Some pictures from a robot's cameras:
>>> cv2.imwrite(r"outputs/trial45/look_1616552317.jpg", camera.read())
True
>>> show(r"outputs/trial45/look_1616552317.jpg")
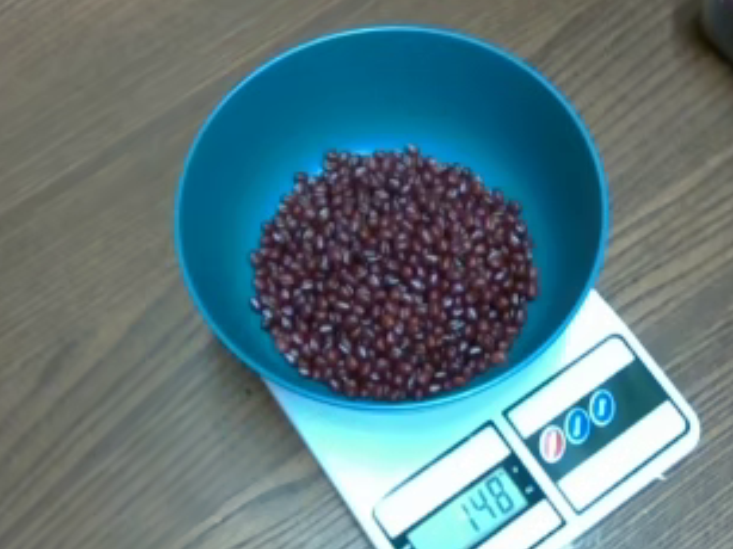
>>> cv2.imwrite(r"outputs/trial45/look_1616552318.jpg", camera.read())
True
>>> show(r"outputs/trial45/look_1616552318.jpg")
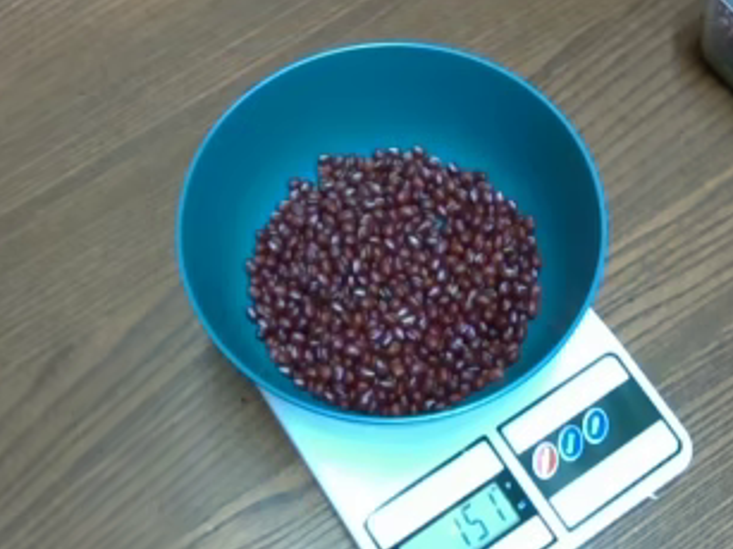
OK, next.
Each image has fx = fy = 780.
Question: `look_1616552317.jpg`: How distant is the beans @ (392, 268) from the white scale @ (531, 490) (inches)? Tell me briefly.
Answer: Approximately 5 inches.

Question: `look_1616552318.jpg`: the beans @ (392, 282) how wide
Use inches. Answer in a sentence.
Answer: It measures about 5 inches.

